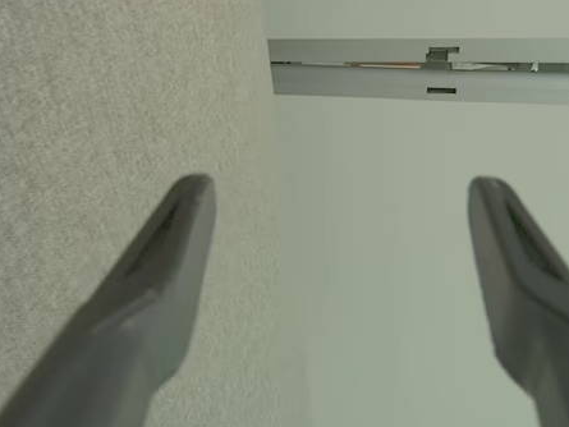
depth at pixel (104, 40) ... 0.208 m.
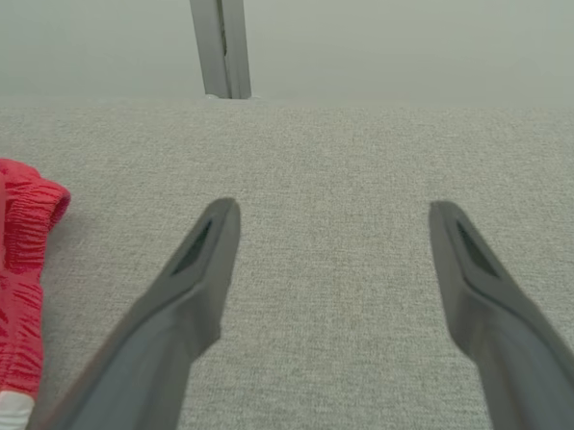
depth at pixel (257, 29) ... 0.684 m.
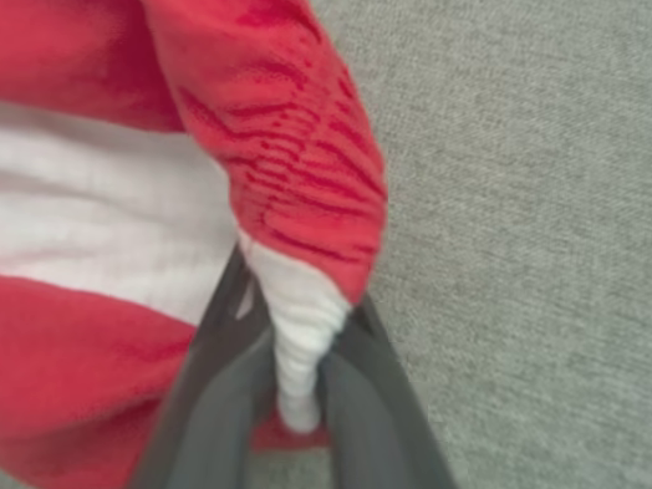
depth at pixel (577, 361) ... 0.115 m.
